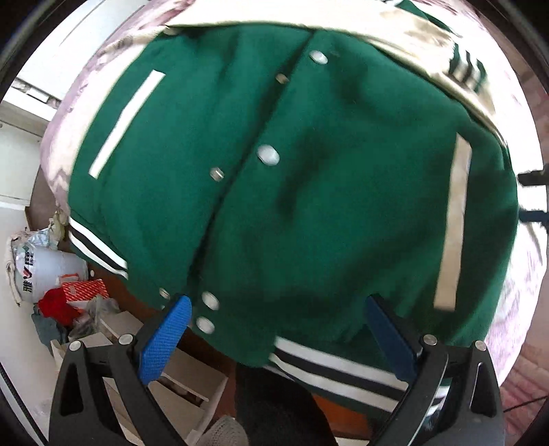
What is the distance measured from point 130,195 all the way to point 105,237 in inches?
2.43

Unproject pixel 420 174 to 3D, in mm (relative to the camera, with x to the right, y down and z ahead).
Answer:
(120, -46, 139)

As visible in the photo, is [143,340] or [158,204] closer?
[143,340]

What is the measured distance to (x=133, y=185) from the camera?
0.524 ft

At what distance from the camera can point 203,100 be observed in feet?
0.512

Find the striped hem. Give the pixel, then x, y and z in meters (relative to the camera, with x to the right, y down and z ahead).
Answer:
(329, 364), at (0.042, 0.106, 0.136)

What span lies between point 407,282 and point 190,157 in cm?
21.0

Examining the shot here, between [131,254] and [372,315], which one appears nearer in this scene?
[372,315]

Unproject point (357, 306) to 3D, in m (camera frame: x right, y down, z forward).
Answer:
(0.061, 0.058, 0.140)

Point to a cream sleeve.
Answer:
[395,38]

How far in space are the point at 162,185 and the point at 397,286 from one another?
8.44 inches

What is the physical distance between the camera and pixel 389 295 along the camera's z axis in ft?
0.472

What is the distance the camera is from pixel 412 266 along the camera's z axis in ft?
0.479

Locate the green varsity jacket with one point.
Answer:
(302, 192)

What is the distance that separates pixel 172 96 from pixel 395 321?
25.2cm

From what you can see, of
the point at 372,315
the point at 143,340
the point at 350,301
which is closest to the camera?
the point at 143,340

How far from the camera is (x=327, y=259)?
144 mm

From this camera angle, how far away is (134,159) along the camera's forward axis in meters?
0.160

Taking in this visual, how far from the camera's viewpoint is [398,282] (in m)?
0.145

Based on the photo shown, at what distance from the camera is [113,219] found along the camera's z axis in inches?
6.30
